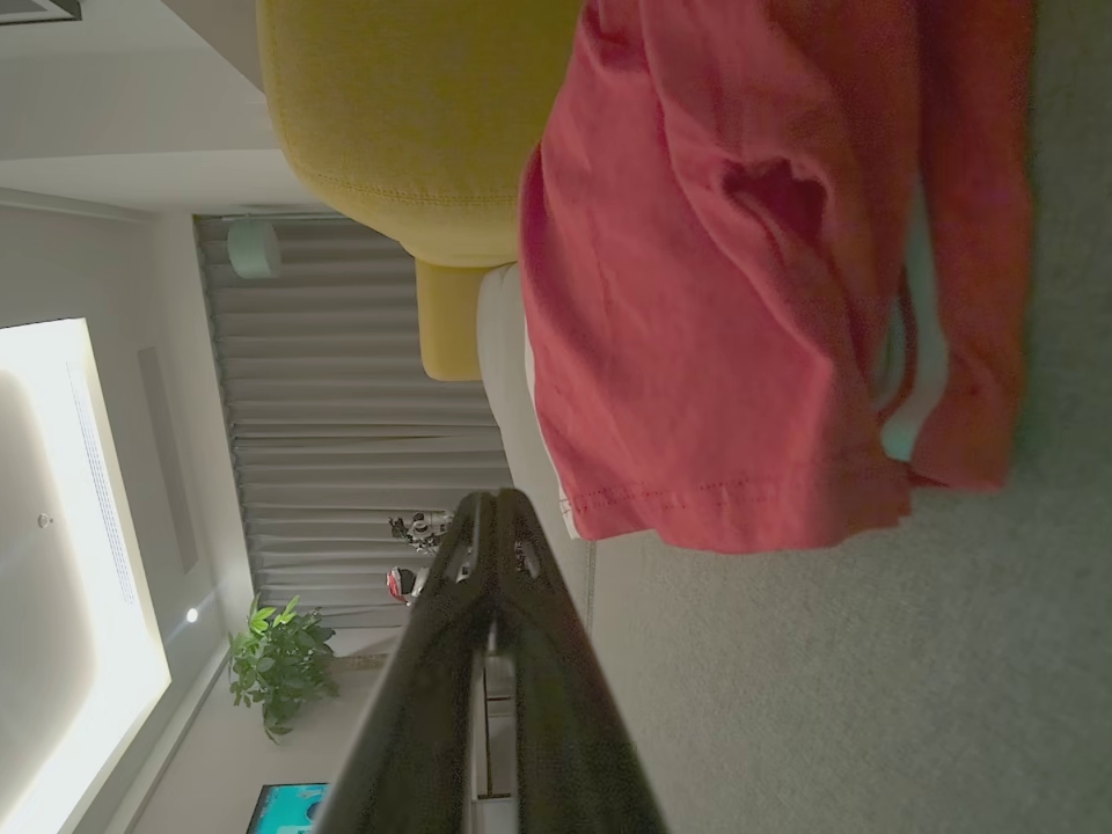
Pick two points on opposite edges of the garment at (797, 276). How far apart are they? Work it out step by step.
Real size ≈ 14.2 cm
Edges: (522, 276), (1026, 276)
Size in pixels = 1026 − 522 = 504 px
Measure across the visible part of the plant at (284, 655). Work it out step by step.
Real size ≈ 70.8 cm
Edges: (234, 694), (322, 627)
Size in pixels = √((322 − 234)² + (694 − 627)²) = 111 px
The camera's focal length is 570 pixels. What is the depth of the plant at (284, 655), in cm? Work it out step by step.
Depth = focal length × real size / size in pixels = 570 × 70.8 / 111 = 363.6 cm
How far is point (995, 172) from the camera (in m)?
0.113
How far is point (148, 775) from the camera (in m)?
3.204
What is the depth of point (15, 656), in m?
2.404
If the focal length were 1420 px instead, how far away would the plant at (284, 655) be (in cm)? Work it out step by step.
Depth = focal length × real size / size in pixels = 1420 × 70.8 / 111 = 905.7 cm
